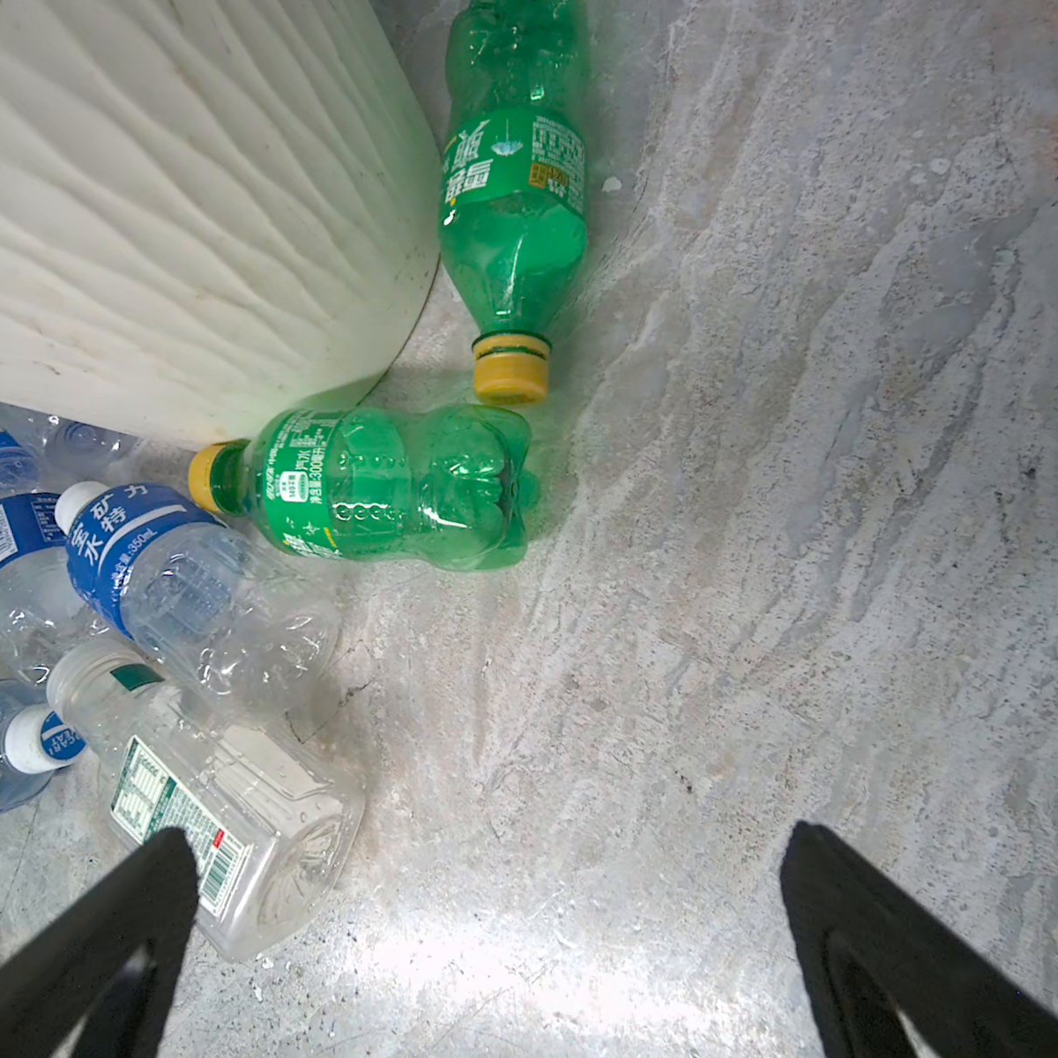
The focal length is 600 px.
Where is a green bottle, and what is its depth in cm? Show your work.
Pixel: (512, 200)
Edges: (442, 201), (585, 202)
Size in the image = sqrt((585 - 442)**2 + (202 - 201)**2) = 143 px
Physical size ~ 5.5 cm
Depth = focal length * physical size / size in the image = 600 * 5.5 / 143 = 23.1 cm
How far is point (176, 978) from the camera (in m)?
0.091
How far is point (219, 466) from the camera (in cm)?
27.0
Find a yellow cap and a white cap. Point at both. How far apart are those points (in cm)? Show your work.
Yellow cap: pixel (512, 358), depth ~ 22.9 cm
White cap: pixel (25, 751), depth ~ 28.7 cm
Gap in the image plane ~ 28.4 cm
Depth gap = 28.7 - 22.9 = 5.8 cm
Total distance = sqrt(gap in the image plane**2 + depth gap**2) = sqrt(28.4**2 + 5.8**2) = 29.0 cm
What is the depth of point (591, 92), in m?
0.279
